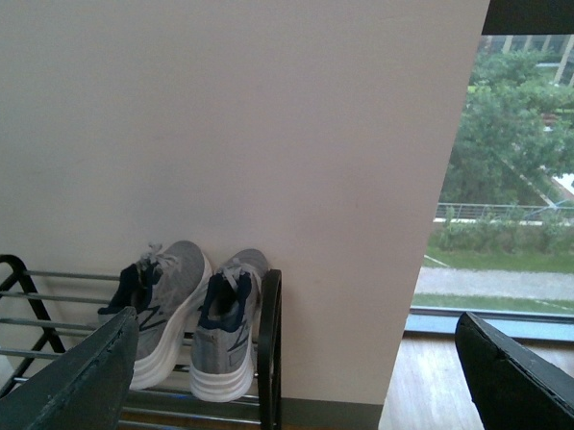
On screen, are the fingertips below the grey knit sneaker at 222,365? No.
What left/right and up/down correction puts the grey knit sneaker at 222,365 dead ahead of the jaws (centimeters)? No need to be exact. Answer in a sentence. The planar move that aligns the end effector with the grey knit sneaker at 222,365 is 6 cm left and 31 cm down.
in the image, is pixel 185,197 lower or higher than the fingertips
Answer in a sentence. Pixel 185,197 is higher in the image.
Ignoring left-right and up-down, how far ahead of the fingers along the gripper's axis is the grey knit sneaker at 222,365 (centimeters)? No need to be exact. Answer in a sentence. In the pointing direction, the distance still to close between the jaws and the grey knit sneaker at 222,365 is 26 cm.
